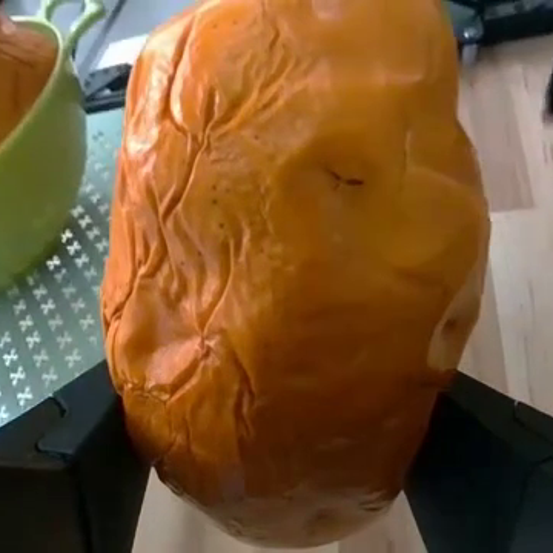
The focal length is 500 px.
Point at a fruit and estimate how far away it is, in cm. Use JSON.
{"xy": [292, 291], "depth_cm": 6.0}
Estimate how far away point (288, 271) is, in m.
0.060
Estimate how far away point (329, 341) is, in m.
0.062
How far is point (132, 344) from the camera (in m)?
0.071
